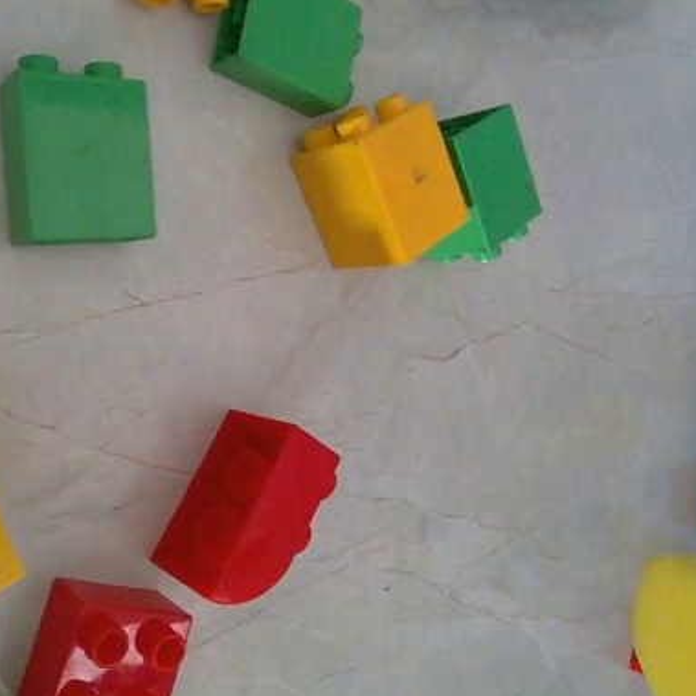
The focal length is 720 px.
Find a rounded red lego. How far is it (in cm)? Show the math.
Location: (245, 505)
Edges: (203, 597), (294, 427)
Span in the image = sqrt((294 - 203)**2 + (597 - 427)**2) = 193 px
Physical span ~ 4.7 cm
Depth = focal length * physical span / span in the image = 720 * 4.7 / 193 = 17.5 cm
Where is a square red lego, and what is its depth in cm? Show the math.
Location: (105, 658)
Edges: (31, 646), (174, 687)
Span in the image = sqrt((174 - 31)**2 + (687 - 646)**2) = 149 px
Physical span ~ 3.6 cm
Depth = focal length * physical span / span in the image = 720 * 3.6 / 149 = 17.4 cm
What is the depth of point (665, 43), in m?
0.346
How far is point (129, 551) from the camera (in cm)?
19.2
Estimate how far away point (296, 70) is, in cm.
20.0
